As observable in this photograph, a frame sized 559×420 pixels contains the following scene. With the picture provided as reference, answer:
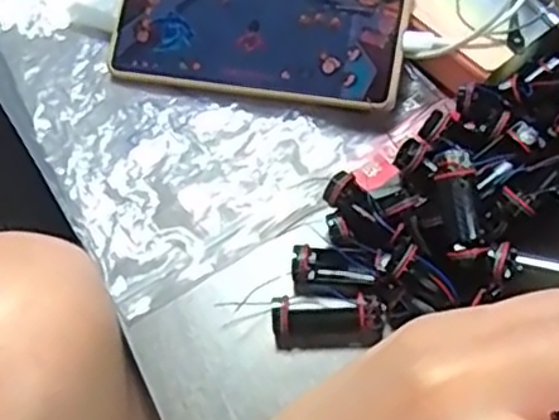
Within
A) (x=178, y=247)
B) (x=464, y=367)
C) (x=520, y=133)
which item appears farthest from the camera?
(x=178, y=247)

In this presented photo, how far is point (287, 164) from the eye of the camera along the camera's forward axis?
39.7cm

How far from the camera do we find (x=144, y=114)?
1.388ft

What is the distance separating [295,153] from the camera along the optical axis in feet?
1.315

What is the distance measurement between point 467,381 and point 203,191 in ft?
0.775

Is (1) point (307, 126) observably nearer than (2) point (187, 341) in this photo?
No

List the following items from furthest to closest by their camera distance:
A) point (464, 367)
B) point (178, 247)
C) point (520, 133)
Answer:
1. point (178, 247)
2. point (520, 133)
3. point (464, 367)

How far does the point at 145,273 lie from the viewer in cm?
37.7

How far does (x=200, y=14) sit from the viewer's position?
42.4 centimetres

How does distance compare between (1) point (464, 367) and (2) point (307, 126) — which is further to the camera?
(2) point (307, 126)

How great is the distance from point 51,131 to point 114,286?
0.327ft

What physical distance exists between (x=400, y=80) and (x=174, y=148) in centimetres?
12.5

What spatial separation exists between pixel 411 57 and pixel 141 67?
150 millimetres

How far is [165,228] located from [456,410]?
0.233 meters

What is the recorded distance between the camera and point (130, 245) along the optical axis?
0.382 metres

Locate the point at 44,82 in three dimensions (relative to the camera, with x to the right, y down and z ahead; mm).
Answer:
(-133, -72, 438)

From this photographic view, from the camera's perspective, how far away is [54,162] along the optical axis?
1.341 ft

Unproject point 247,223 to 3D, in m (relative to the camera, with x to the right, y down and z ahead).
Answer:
(-0.015, 0.007, 0.383)

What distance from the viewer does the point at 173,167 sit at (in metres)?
0.403

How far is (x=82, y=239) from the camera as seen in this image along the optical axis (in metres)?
0.386

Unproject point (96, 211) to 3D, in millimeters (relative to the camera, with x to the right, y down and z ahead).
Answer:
(-92, 0, 392)

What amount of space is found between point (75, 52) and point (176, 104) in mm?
77

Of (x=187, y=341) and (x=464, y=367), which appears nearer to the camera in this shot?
(x=464, y=367)
